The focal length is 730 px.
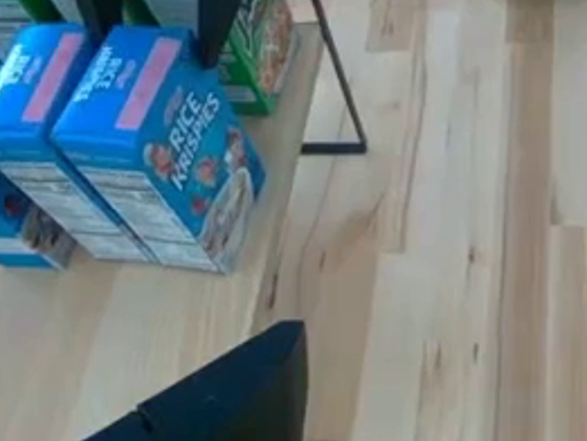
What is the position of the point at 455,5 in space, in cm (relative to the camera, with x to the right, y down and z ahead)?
(15.8, -20.9, 69.3)

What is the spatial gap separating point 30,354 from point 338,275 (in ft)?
0.76

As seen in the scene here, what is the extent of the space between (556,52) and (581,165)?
0.414ft

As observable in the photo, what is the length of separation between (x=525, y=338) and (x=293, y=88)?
0.776 feet

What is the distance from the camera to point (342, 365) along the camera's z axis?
53.2 cm

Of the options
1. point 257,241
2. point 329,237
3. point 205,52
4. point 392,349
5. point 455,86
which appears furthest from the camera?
point 455,86

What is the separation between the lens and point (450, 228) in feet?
1.85

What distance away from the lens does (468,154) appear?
0.60 metres

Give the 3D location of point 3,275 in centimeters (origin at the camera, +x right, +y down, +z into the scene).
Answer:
(-17.1, 3.3, 46.7)

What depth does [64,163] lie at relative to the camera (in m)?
0.36

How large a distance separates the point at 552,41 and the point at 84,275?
44.7 cm

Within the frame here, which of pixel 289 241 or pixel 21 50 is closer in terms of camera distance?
pixel 21 50

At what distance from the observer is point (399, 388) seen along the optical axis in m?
0.51

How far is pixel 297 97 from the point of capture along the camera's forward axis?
480 mm

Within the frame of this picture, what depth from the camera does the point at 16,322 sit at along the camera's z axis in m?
0.45

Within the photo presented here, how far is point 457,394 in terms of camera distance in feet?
1.62

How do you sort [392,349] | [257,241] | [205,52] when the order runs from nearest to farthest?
[205,52]
[257,241]
[392,349]

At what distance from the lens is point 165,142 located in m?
0.35

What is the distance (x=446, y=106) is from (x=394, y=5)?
5.69 inches

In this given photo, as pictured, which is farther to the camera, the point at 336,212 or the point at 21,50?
the point at 336,212

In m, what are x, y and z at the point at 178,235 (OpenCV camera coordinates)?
(-0.057, 0.008, 0.390)

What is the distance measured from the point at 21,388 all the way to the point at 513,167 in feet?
1.26

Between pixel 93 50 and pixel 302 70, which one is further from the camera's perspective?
pixel 302 70
